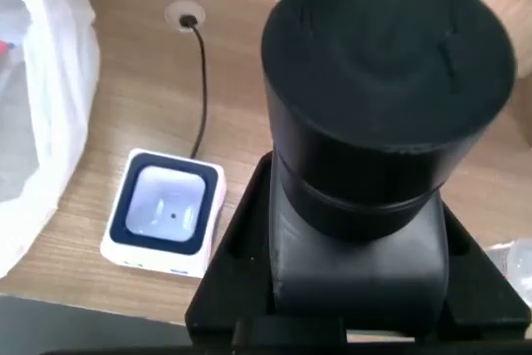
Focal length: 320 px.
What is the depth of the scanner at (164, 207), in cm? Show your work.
Physical span ≈ 11.8 cm
Opposite edges: (150, 269), (177, 157)
Span in the image = √((177 − 150)² + (269 − 157)²) = 115 px
Distance = focal length × physical span / span in the image = 320 × 11.8 / 115 = 32.8 cm
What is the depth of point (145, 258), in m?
0.311
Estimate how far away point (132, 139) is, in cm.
39.5
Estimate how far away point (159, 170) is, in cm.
33.3
